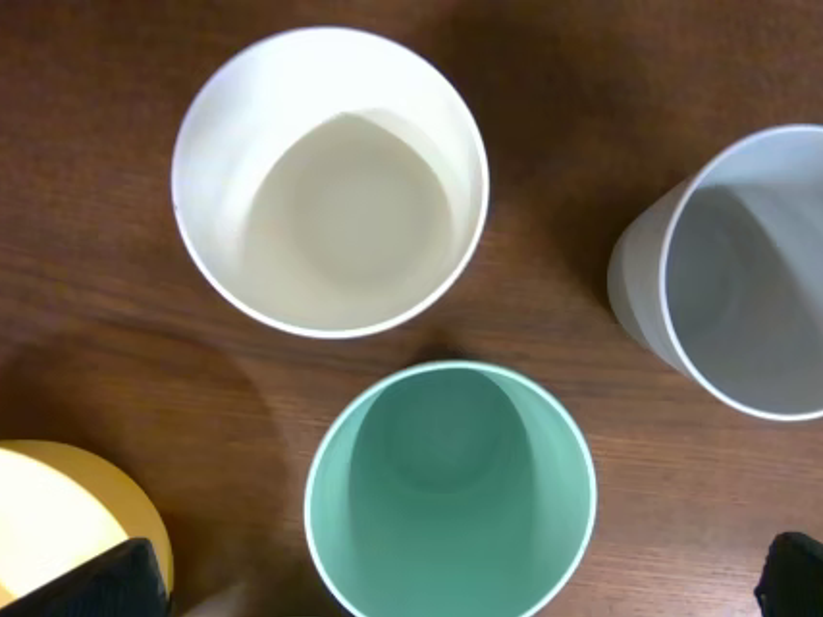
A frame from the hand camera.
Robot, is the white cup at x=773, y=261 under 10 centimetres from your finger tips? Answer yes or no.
No
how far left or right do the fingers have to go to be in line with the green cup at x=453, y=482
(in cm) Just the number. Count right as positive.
-0.6
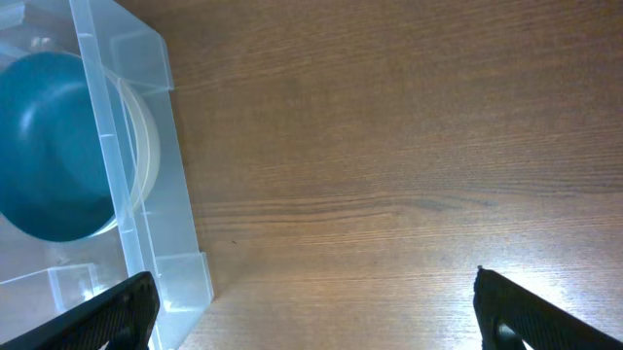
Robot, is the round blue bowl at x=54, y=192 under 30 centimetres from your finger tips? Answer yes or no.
No
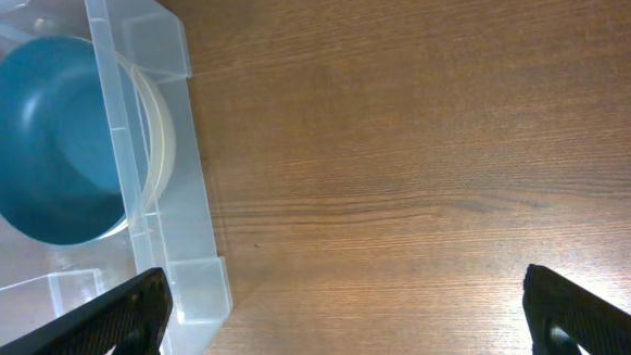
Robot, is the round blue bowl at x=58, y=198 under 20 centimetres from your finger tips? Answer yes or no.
No
